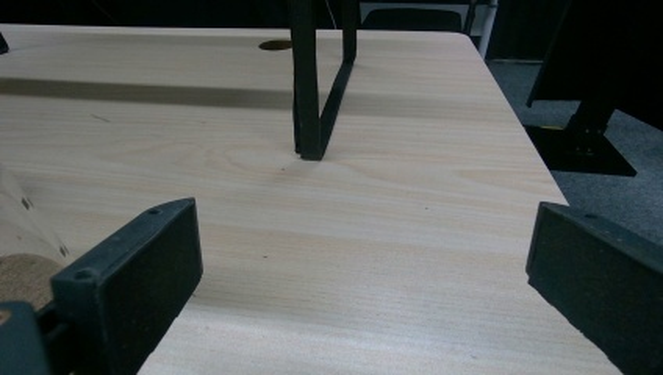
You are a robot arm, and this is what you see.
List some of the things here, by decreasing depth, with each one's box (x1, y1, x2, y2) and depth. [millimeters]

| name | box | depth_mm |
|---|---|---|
| black chair | [361, 0, 477, 36] | 1374 |
| black metal stand | [525, 97, 636, 177] | 1332 |
| black metal stand | [289, 0, 360, 161] | 210 |

